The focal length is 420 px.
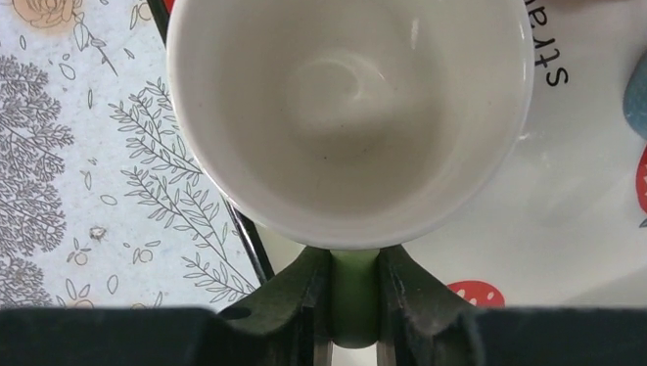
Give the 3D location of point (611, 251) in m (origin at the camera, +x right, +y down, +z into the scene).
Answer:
(0.143, 0.034, 0.198)

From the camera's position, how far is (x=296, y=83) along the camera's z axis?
131mm

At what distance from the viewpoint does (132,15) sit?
19.5cm

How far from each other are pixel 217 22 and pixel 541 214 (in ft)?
0.56

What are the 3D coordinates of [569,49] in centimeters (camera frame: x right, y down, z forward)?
(11.8, -6.4, 19.3)

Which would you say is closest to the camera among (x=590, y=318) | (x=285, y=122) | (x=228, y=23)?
(x=590, y=318)

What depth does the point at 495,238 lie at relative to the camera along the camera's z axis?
0.648 ft

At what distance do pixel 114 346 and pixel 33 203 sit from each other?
0.660ft

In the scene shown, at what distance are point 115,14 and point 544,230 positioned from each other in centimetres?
22.3

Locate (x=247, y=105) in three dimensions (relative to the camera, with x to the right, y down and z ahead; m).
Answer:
(-0.020, -0.020, 0.113)

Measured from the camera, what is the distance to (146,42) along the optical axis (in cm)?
19.6

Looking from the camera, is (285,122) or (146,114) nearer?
(285,122)

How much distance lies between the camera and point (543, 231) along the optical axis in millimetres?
197

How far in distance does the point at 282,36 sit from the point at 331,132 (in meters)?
0.03

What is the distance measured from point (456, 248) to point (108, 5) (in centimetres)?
19.4

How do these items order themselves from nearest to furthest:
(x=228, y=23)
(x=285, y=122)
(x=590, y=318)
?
(x=590, y=318), (x=228, y=23), (x=285, y=122)

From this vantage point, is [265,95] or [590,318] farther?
[265,95]

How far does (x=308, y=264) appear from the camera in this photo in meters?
0.10

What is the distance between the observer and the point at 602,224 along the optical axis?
7.76 inches

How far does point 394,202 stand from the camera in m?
0.11

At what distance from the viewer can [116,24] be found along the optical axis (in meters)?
0.20

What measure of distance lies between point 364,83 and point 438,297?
0.08m

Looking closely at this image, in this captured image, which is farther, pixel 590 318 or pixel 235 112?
pixel 235 112
